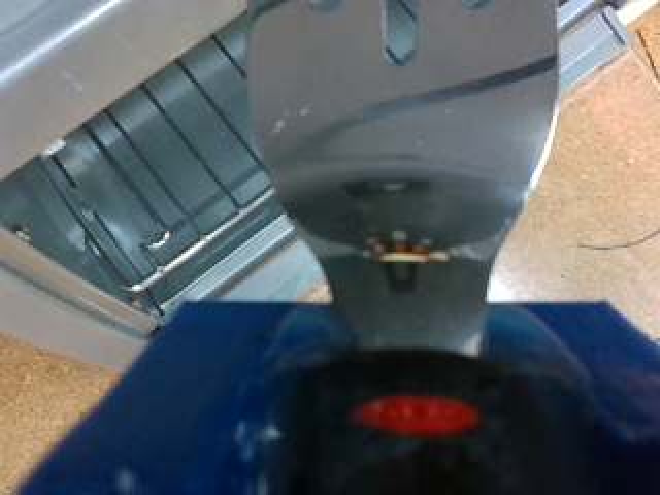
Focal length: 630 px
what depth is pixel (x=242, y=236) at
Roughly 11.7 in.
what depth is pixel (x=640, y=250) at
Roughly 15.1 in.
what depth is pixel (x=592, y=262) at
Roughly 15.1 in.
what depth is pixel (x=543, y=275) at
Roughly 15.0 in.
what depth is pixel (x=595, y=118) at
Roughly 15.8 in.
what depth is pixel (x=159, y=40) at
Roughly 6.2 in.
